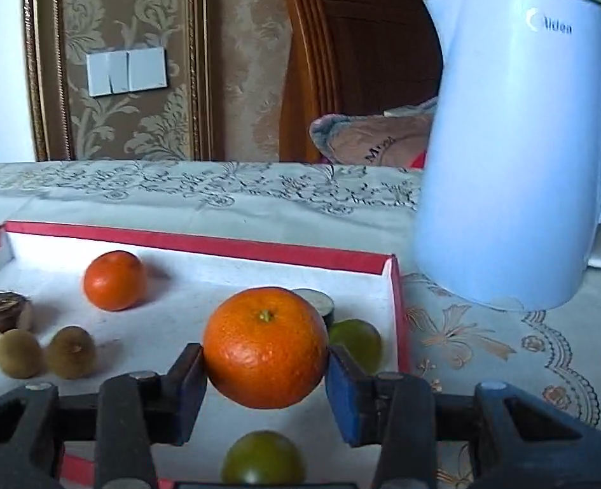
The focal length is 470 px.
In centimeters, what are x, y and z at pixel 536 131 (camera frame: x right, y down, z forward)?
(15.9, -7.4, 28.4)

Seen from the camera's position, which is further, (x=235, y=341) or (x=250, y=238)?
(x=250, y=238)

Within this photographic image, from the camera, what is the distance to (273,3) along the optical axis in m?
1.14

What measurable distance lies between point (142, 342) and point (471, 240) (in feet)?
0.77

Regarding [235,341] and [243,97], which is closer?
[235,341]

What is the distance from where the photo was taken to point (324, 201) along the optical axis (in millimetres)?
502

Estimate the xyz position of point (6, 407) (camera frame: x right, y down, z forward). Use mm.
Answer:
(-55, 31, 73)

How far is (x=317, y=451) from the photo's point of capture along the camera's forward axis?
0.686 feet

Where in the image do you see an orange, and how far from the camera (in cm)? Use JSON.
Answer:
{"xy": [265, 347], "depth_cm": 13.1}

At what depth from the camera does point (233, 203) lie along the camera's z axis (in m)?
0.48

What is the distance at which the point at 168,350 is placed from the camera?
268 mm

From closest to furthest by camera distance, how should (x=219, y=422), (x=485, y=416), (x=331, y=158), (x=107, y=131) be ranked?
(x=485, y=416)
(x=219, y=422)
(x=107, y=131)
(x=331, y=158)

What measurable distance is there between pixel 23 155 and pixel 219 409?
2.832 feet

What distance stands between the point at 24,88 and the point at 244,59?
561 millimetres

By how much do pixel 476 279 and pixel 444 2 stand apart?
0.662 feet

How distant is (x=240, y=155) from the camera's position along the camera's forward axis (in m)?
1.24

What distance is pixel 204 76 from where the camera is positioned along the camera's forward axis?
3.411ft

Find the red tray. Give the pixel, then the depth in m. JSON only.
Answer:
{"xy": [210, 244], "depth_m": 0.333}

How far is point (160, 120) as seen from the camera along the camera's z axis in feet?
3.31
